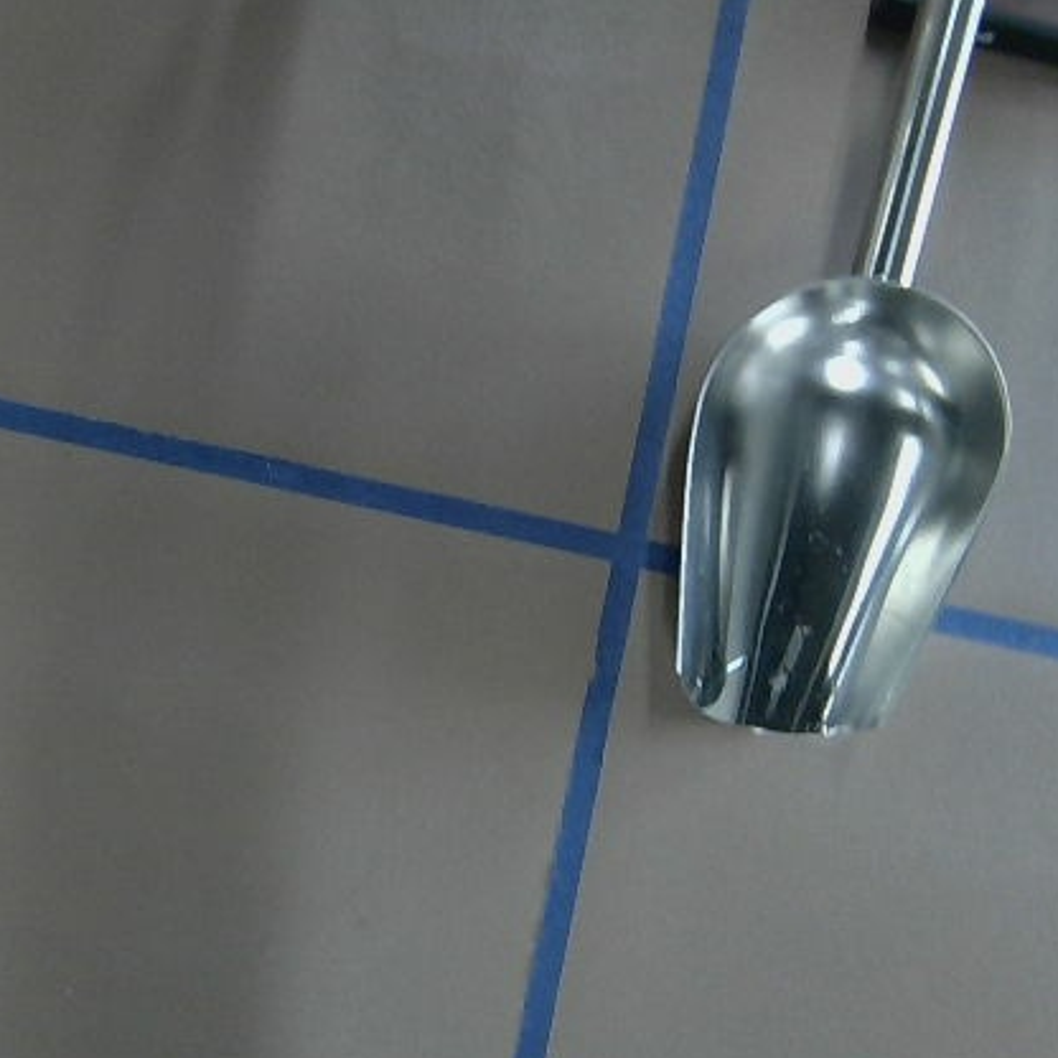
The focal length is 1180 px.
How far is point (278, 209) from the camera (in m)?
0.411
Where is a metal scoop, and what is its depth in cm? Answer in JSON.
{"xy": [853, 408], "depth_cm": 36.7}
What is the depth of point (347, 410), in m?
0.404
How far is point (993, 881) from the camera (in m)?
0.393
